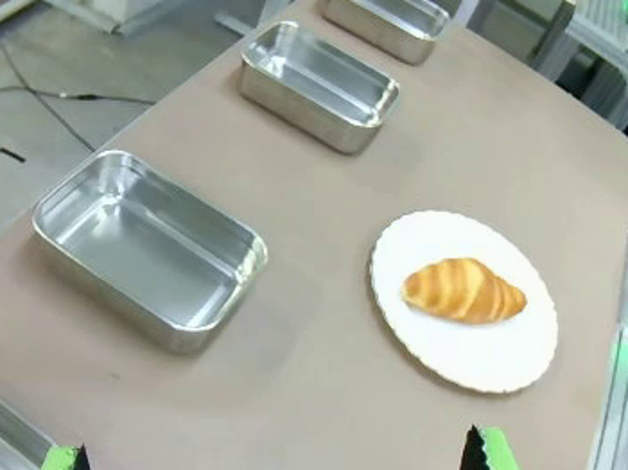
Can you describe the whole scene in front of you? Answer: A brownish table holds a row of three shiny rectangular metal containers, and to their right is a white plate with a croissant on it. Beyond the table, there is a grey floor with a dark cable and some metal framework. Bright green tips poke in at the bottom edge, most likely parts of your own gripper.
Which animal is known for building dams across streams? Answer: Beavers are known for building dams across streams.
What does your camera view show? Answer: It shows a brownish tabletop with three rectangular metal trays and a white plate holding a croissant.
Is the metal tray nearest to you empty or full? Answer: The nearest metal tray is empty.
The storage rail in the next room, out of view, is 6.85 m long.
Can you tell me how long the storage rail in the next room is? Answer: The storage rail is 6.85 m long.
please estimate depth for the croissant located at <462, 289> Answer: 25.0 inches.
